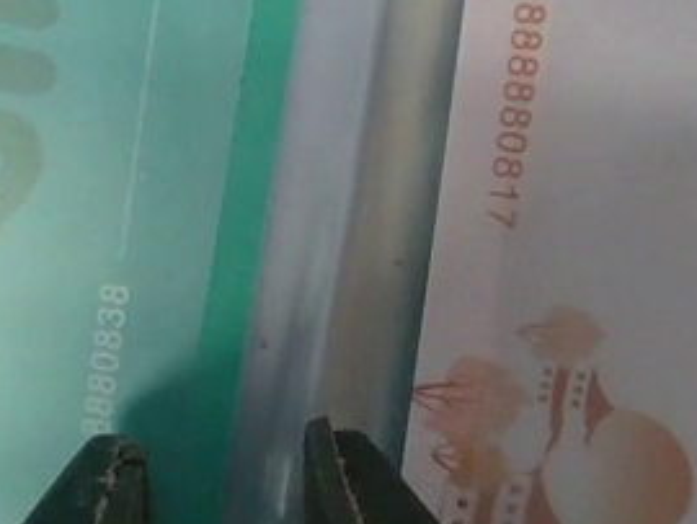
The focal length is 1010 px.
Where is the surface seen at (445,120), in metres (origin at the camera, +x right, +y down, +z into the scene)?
(0.009, -0.013, 0.095)

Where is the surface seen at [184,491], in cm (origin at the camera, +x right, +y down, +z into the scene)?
(-1.5, 2.1, 9.5)

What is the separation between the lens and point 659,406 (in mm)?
92

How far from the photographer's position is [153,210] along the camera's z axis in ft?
0.29

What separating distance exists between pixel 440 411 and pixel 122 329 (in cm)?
2.9

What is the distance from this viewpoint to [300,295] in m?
0.09

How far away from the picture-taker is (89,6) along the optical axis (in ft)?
0.28

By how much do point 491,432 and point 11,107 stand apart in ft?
0.17

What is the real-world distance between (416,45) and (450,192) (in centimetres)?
1.5

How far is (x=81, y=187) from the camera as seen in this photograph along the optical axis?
0.09m

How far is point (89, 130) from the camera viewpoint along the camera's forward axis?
0.286 ft

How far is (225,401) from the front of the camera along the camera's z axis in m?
0.09

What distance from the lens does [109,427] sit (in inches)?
3.67

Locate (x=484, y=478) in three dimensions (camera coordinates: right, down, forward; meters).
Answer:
(0.012, 0.019, 0.095)

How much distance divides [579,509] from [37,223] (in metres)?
0.05

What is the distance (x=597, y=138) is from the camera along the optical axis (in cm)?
8.7

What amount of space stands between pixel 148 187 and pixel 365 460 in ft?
0.10
